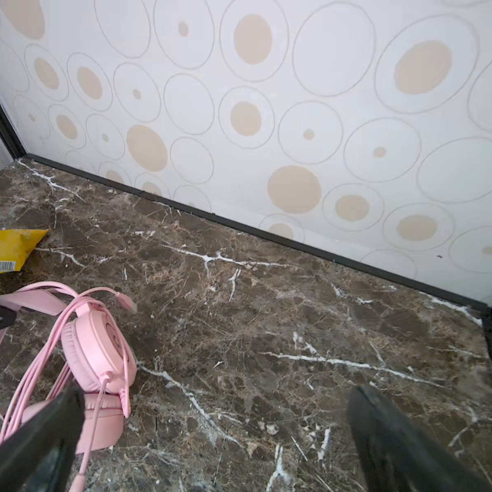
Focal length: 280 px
<question>What's the approach distance from the fingertips to the earcup seen at [109, 414]? No need to be exact.</question>
<answer>12 cm</answer>
<question>What's the approach distance from the fingertips to the headphones seen at [99, 354]? No need to be exact.</question>
<answer>15 cm</answer>
<question>In the wrist camera image, what side-to-side and up-down translation aligns the tool tip with the earcup seen at [109, 414]? No need to be exact.</question>
<answer>11 cm left, 19 cm down</answer>
<question>is the headphones seen at [99, 354] more right than the gripper fingers
Return a boolean.</question>
<answer>false</answer>
